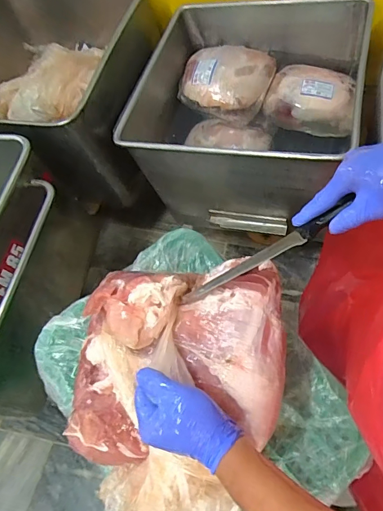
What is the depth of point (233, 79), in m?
1.30
